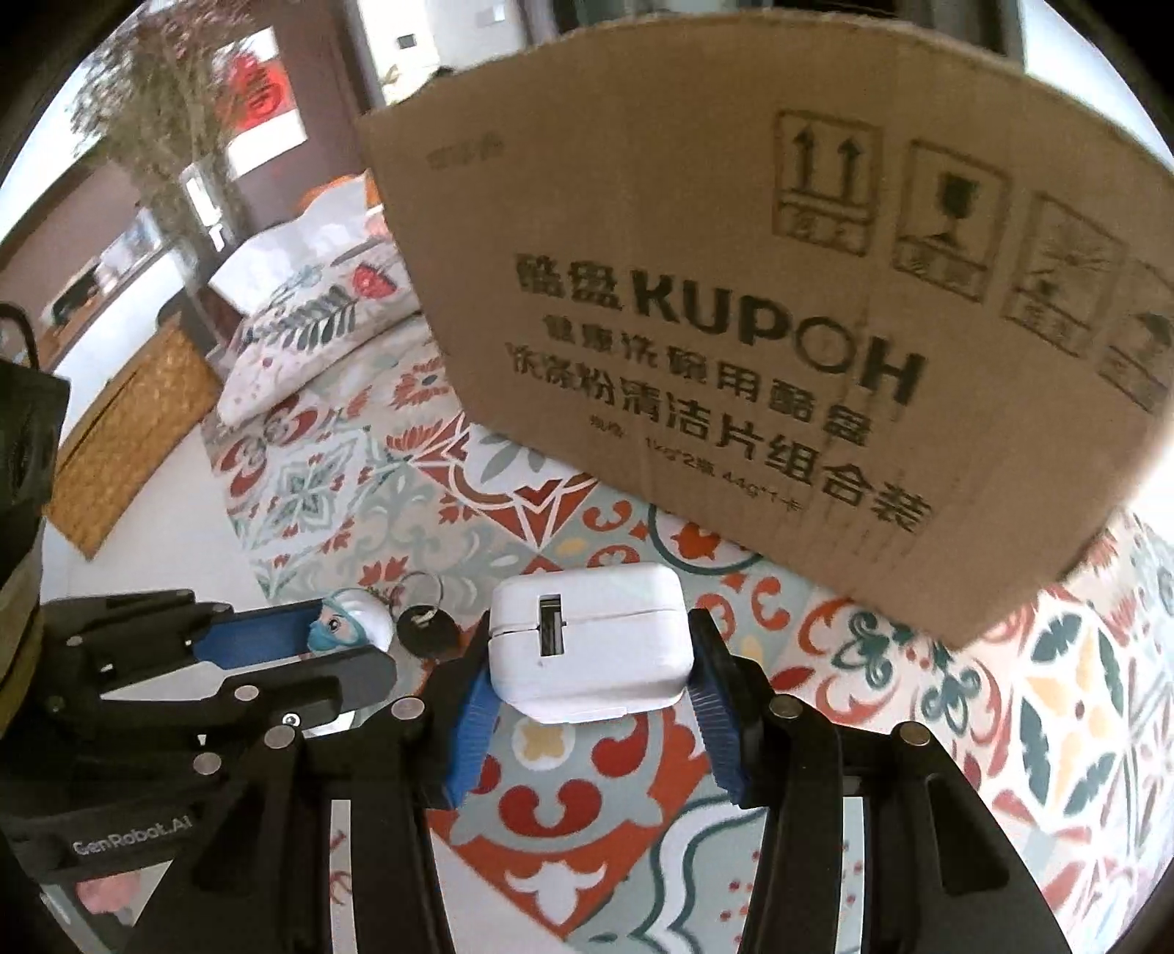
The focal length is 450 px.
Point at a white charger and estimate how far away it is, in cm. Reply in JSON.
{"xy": [596, 643], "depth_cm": 8.8}
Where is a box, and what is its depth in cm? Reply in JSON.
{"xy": [837, 289], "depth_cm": 6.6}
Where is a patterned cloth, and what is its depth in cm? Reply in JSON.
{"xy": [605, 829], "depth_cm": 10.6}
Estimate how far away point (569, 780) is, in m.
0.117
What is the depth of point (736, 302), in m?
0.082
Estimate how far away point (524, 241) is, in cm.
10.2
